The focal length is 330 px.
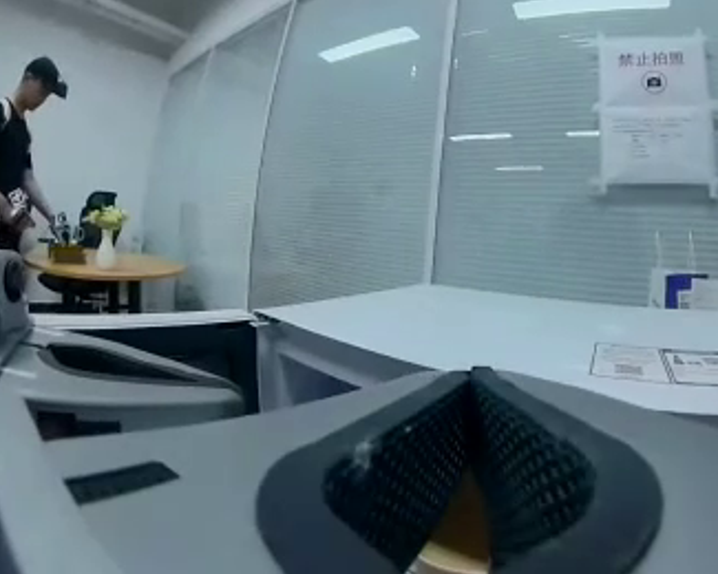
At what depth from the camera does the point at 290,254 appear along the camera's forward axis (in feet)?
5.24

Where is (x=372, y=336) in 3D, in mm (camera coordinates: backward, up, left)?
(-239, -34, -9)

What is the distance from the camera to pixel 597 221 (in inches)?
27.95

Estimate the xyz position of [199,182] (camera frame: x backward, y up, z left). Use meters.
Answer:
(-2.316, 0.673, 1.140)

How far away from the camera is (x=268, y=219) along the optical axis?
171.3 cm

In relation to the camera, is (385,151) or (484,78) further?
(385,151)

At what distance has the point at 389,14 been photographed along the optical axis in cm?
112.4

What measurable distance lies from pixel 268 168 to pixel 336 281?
2.468 feet

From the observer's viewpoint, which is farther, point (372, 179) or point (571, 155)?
point (372, 179)

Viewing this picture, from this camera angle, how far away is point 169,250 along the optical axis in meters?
2.77

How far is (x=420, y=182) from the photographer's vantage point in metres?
1.08

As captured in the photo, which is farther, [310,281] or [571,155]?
[310,281]

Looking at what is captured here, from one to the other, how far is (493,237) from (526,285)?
176 millimetres

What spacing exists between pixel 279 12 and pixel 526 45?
1.68m

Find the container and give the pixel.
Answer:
(453, 535)

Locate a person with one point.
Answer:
(1, 168)

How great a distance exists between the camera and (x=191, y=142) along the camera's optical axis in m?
2.46

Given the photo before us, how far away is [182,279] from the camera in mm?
2573

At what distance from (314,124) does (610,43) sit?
49.20 inches
